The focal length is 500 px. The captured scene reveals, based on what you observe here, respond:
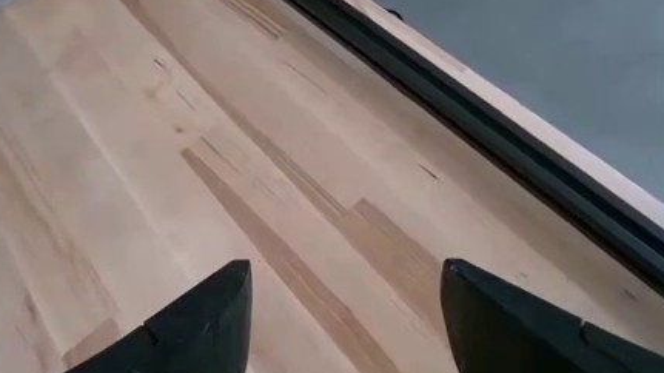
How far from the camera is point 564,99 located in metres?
1.31

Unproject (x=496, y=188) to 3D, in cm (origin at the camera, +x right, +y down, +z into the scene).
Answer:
(9.7, 0.2, 29.9)

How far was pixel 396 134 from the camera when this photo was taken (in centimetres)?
32.7

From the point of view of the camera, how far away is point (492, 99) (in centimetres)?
31.4

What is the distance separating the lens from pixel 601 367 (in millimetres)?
62

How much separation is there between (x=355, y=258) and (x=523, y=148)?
11.6cm

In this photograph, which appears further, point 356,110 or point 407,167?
point 356,110

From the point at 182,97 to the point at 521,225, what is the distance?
0.25 metres

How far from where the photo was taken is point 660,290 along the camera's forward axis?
257mm

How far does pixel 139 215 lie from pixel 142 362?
0.29m

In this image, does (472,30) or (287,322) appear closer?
(287,322)

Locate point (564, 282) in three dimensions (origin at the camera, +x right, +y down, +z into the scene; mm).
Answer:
(123, 51, 269)

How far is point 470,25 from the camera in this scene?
1.46 metres

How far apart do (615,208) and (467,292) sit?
0.21m

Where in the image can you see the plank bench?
(36,193)

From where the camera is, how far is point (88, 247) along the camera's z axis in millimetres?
326

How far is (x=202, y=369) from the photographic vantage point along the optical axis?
0.225 feet

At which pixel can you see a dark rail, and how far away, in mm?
(452,85), 316 mm

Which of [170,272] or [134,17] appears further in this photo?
[134,17]
